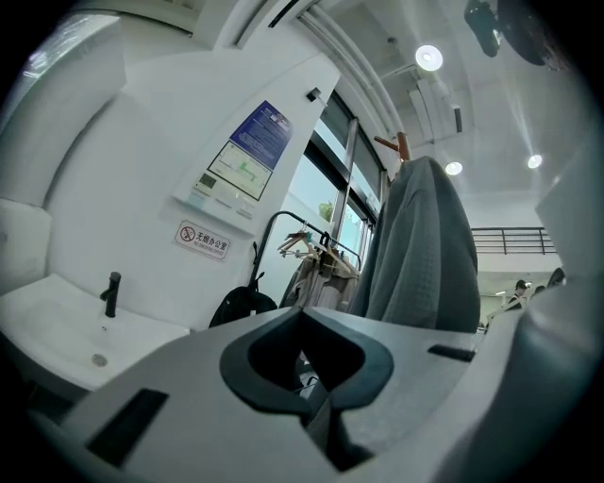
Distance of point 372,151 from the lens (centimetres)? 299.6 centimetres
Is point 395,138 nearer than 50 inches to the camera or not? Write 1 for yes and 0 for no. 0
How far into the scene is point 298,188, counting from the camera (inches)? 54.8 inches
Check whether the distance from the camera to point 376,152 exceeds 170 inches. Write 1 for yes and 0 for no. 0
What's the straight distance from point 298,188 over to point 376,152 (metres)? 2.997 metres
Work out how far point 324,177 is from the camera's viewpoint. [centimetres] 169.1 centimetres
